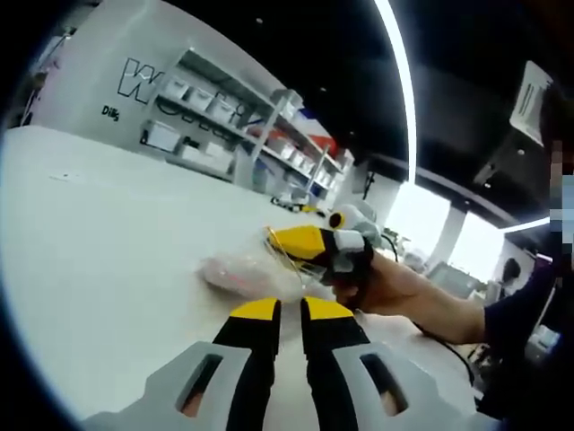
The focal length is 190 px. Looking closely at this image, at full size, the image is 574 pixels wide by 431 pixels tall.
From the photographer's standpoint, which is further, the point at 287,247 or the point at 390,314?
the point at 390,314

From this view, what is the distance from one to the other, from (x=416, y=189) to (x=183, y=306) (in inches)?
214.77

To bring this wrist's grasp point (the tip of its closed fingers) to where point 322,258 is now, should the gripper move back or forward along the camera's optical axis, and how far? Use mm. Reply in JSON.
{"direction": "forward", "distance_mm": 52}

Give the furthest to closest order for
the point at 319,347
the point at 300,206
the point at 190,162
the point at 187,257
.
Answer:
1. the point at 190,162
2. the point at 300,206
3. the point at 187,257
4. the point at 319,347

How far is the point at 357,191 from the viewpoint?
1.99m

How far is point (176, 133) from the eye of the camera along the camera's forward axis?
1744mm

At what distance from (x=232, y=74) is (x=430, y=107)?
9.167 ft

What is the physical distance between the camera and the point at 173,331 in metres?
0.10

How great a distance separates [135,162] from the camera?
48.3cm

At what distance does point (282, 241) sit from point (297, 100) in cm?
289.2

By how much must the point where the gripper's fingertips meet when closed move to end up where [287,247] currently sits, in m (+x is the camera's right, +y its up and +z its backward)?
(-0.001, 0.024, -0.039)

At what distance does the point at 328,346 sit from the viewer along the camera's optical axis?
63 millimetres

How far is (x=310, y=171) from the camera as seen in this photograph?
350.7 centimetres

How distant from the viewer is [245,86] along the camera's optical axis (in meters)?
1.90

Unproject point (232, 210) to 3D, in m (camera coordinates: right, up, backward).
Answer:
(-0.163, 0.018, -0.513)

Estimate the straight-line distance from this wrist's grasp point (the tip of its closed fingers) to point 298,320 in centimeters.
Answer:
8.1

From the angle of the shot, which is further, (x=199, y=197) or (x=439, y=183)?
(x=439, y=183)

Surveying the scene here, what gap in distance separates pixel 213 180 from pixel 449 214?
545.0 cm

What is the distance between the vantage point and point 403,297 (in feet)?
0.69

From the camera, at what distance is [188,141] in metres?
2.21

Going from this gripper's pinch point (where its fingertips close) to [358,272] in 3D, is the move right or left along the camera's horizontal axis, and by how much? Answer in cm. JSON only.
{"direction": "right", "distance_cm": 8.0}

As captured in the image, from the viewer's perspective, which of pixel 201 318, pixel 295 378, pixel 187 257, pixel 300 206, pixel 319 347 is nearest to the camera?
pixel 319 347

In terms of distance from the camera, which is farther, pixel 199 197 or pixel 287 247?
pixel 199 197

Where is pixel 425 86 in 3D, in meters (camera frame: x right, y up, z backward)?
(1.801, 1.744, -1.600)

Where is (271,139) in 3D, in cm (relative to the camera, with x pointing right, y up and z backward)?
(-31.3, 121.1, -280.5)

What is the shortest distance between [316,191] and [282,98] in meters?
2.36

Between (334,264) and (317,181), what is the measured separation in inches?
147.08
